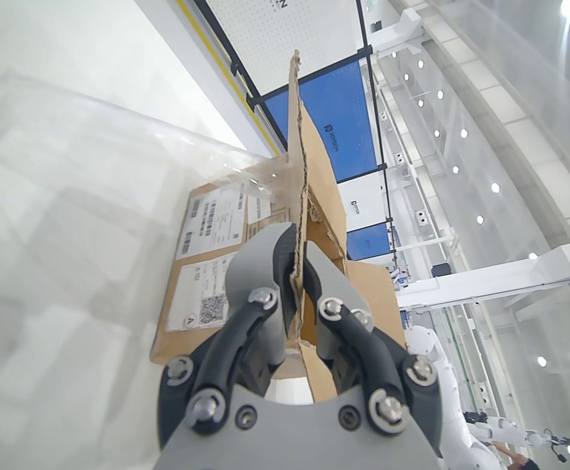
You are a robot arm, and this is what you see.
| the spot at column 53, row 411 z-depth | 17 cm |
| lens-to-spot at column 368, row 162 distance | 309 cm |
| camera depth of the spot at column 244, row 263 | 10 cm |
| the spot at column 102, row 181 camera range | 25 cm |
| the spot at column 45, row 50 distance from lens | 23 cm |
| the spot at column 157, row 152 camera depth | 33 cm |
